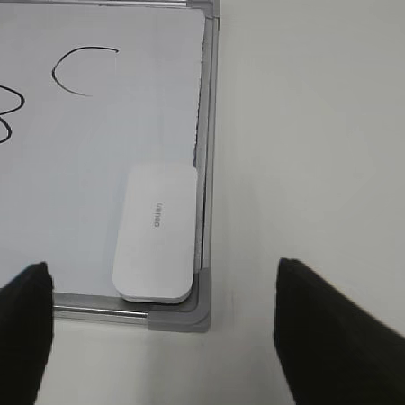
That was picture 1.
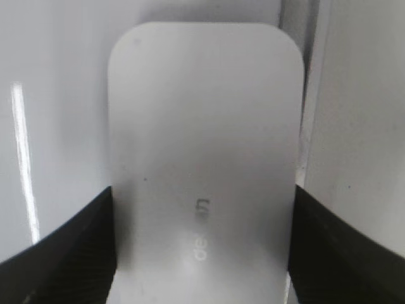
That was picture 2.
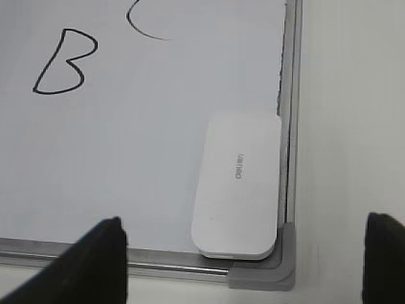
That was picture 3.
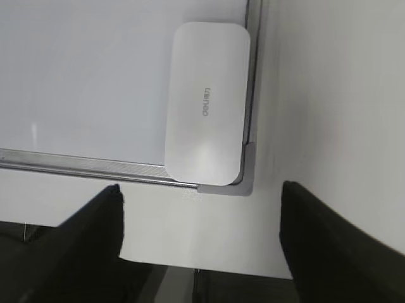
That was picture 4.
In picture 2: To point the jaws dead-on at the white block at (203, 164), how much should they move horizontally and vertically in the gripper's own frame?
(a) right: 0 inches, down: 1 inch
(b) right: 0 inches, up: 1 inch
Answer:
b
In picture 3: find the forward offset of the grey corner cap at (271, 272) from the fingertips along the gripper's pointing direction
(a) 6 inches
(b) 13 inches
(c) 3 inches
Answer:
a
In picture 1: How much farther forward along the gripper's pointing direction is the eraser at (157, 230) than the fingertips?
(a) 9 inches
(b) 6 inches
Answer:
a
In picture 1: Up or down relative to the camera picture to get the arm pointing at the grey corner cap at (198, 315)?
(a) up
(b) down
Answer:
b
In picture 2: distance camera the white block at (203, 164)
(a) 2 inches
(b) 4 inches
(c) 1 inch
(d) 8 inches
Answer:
b
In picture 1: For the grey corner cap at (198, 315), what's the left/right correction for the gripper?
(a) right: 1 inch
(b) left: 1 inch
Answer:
a
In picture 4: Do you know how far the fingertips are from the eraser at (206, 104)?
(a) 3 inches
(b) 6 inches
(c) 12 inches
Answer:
b
